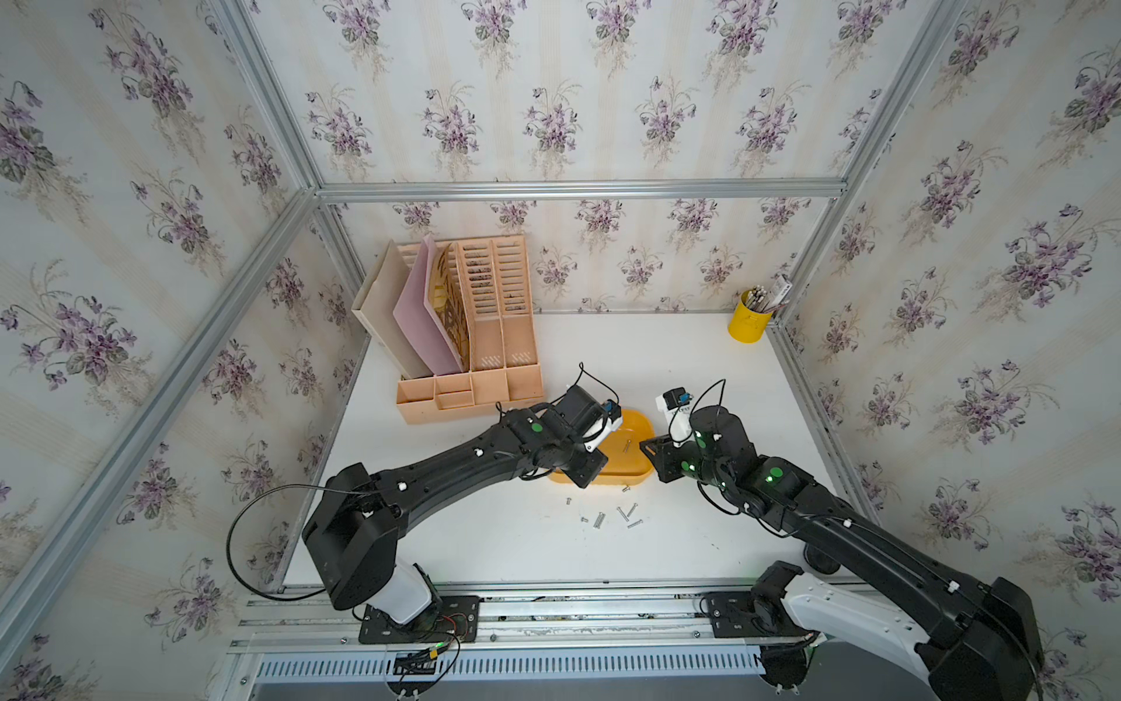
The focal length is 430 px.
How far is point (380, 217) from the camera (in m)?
1.045
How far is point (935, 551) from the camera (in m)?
0.782
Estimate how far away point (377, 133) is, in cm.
88.8
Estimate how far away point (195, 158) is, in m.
0.672
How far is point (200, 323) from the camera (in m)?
0.671
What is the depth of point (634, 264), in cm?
116.4
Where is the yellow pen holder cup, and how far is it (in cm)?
(747, 324), 111.5 cm
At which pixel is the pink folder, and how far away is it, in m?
(438, 357), 0.974 m
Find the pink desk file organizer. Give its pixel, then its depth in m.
(480, 302), 1.164 m
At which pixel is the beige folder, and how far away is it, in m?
(377, 302), 0.848 m
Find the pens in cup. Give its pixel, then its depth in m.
(769, 301), 1.095 m
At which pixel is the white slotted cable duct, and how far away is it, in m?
(265, 673), 0.701 m
